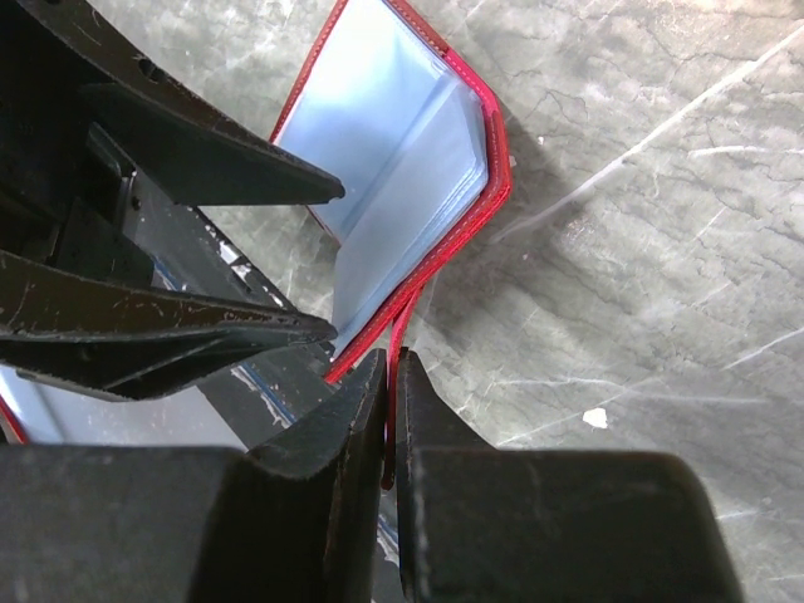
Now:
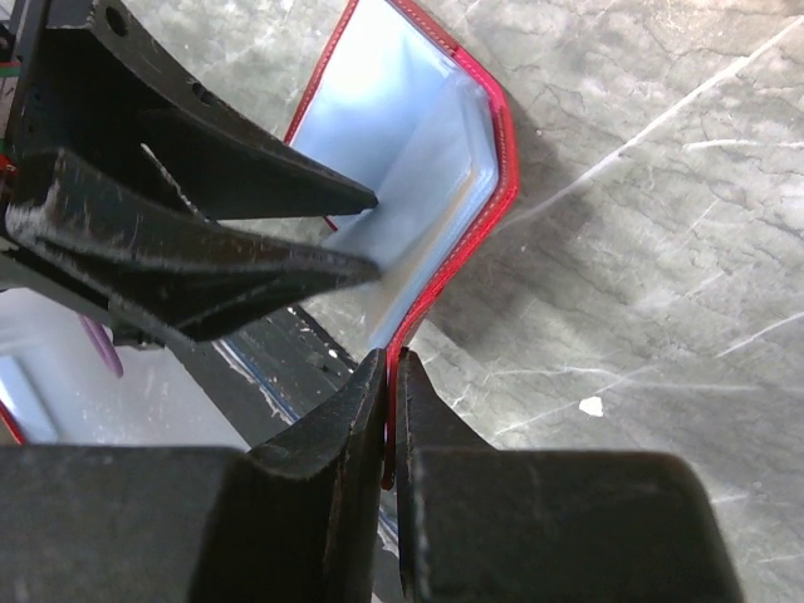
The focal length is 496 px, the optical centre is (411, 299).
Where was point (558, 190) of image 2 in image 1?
[560, 197]
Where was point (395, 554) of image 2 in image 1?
on the gripper
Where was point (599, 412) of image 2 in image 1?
[604, 424]
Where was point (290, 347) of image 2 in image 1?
[292, 355]
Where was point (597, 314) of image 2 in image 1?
[601, 324]
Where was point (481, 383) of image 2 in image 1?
[483, 393]
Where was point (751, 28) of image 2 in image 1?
[759, 31]
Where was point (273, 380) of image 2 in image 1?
[274, 387]
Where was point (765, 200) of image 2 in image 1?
[774, 208]
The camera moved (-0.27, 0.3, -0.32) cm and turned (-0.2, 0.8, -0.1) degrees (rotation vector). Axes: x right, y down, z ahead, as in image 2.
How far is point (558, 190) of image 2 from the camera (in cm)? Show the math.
In image 1: (560, 197)
Lens distortion: small
With the camera's turn undone = (560, 197) rotated by (0.2, -0.8, 0.1) degrees = (553, 196)
Disparity in y = 196 − 190 = 6 px, too small to triangulate
Depth ≈ 18.5 cm
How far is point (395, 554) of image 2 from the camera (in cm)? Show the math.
In image 1: it moves with the camera, so can't triangulate
Depth ≈ 6.2 cm
